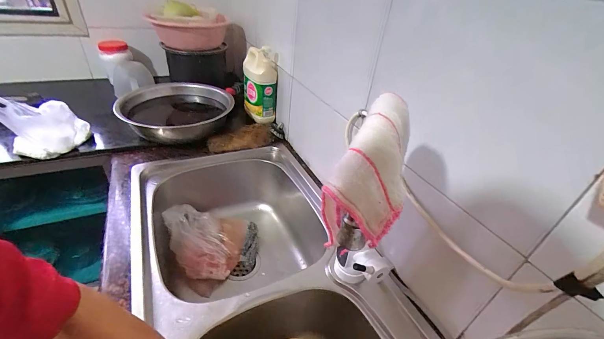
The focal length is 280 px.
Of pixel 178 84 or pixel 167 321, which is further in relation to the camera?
pixel 178 84

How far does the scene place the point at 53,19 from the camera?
1.054 m

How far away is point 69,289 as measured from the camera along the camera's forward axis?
0.284 metres

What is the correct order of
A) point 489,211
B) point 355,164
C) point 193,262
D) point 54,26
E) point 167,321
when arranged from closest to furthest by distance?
point 355,164 → point 489,211 → point 167,321 → point 193,262 → point 54,26

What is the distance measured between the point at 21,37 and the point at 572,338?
5.496 feet

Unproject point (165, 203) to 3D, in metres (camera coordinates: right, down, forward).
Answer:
(-0.363, 0.092, 0.748)

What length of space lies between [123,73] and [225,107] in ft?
1.470

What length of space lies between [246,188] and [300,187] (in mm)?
254

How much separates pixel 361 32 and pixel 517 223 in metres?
0.593

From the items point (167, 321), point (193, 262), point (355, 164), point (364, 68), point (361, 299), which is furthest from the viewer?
point (364, 68)

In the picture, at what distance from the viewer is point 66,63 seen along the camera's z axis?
1.129 meters

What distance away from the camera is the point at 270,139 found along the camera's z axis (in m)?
0.884

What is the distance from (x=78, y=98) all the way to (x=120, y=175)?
0.724 meters

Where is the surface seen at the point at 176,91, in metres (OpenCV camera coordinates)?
(-0.433, -0.271, 0.972)

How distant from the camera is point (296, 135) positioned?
1.014 m

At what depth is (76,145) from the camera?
767 mm

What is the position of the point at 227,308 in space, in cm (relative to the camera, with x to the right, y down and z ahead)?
(-12.4, 23.1, 46.6)

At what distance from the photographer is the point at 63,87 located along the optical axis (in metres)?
1.163

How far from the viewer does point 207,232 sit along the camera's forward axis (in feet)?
2.553

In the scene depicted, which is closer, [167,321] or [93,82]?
[167,321]

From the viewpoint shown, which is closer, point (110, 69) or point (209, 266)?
point (209, 266)

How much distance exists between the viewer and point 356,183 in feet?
0.703

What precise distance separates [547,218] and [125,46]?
1353 mm
